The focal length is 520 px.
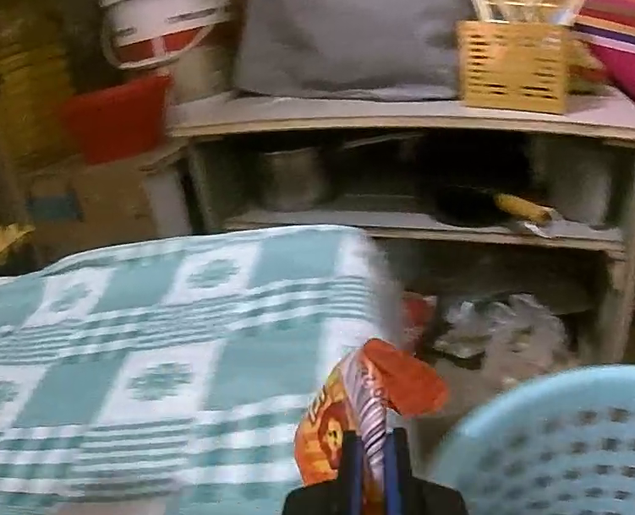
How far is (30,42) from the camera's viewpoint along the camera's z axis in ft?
3.041

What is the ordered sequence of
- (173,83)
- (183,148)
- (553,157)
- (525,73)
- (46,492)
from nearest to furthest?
1. (46,492)
2. (525,73)
3. (553,157)
4. (183,148)
5. (173,83)

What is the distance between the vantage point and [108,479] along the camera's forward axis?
0.909 feet

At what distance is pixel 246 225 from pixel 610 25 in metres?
0.811

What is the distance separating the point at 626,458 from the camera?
0.274m

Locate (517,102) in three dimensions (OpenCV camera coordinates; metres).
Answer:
(0.280, -0.228, 0.684)

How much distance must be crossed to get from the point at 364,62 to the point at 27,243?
0.700 meters

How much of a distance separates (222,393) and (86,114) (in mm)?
717

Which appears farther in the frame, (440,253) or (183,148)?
(440,253)

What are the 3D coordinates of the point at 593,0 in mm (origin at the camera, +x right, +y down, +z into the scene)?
(514, -516, 817)

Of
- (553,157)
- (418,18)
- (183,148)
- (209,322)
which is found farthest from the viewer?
(183,148)

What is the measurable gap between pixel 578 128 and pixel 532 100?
8.1cm

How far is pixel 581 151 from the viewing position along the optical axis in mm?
731

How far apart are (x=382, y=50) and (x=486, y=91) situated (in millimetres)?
184

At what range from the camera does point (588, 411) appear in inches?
10.52

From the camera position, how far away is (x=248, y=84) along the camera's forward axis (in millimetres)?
1025

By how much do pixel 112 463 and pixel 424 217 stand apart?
0.686 metres

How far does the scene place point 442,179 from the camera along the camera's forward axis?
842 mm

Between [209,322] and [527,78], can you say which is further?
[527,78]

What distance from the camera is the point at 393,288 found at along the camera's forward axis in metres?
0.495

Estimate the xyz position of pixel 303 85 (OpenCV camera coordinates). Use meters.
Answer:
(-0.030, -0.322, 0.938)

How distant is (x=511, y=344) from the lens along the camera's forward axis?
2.962 feet

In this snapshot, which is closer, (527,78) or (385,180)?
(527,78)
